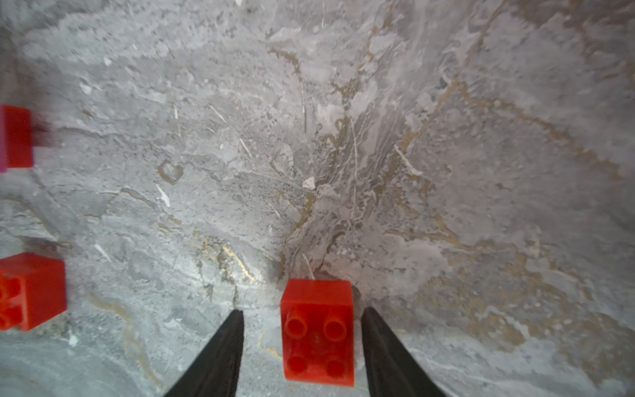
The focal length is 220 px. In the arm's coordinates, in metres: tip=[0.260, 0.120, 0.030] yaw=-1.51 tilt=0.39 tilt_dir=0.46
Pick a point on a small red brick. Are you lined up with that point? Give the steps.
Small red brick: at (318, 346)
Going straight down, the gripper lands at: (306, 321)
Gap right in the picture ≈ 0.005 m
Gap up in the picture ≈ -0.011 m
Picture right, in the arm's axes = (cos(yaw), sin(yaw)) = (cos(-1.51), sin(-1.51)) = (0.061, -0.998)
Picture up, in the arm's axes = (-sin(yaw), cos(yaw)) = (0.998, 0.061)
Move = gap right × picture right + gap up × picture up = 0.005 × (0.061, -0.998) + (-0.011) × (0.998, 0.061) = (-0.011, -0.006) m
New position = tip + move = (0.260, 0.120) + (-0.011, -0.006) = (0.249, 0.114) m
Length of the move = √((-0.011)² + (-0.006)²) = 0.013 m
Lined up (within 0.02 m)? 0.013 < 0.02, so yes
